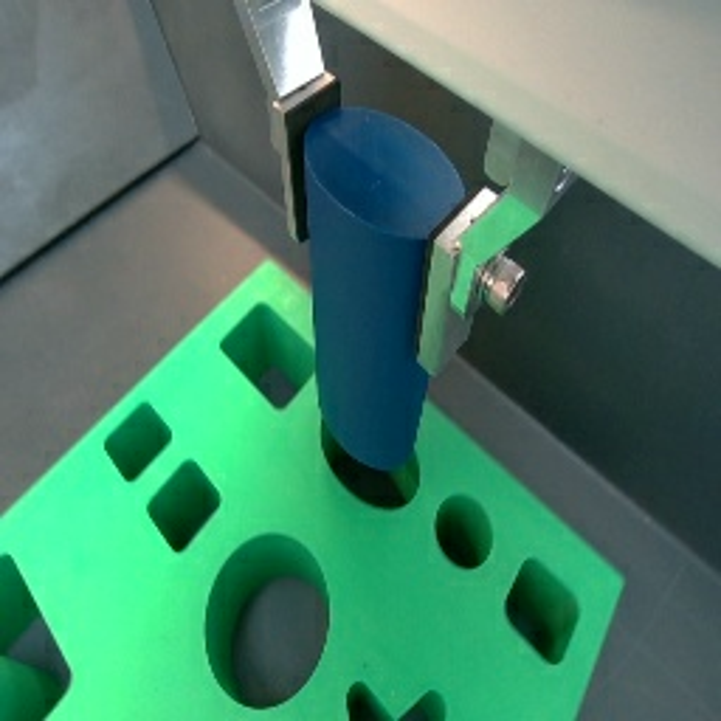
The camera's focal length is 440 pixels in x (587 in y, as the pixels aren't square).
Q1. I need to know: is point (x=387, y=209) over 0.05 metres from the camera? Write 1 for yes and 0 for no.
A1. 1

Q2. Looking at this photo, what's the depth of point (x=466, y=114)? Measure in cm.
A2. 24.4 centimetres

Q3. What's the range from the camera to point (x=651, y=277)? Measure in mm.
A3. 215 millimetres

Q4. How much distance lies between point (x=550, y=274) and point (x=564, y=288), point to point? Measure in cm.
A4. 1.0 centimetres

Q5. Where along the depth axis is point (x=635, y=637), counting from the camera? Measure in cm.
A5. 22.7 centimetres

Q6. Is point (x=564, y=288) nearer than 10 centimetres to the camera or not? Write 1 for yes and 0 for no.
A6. 0

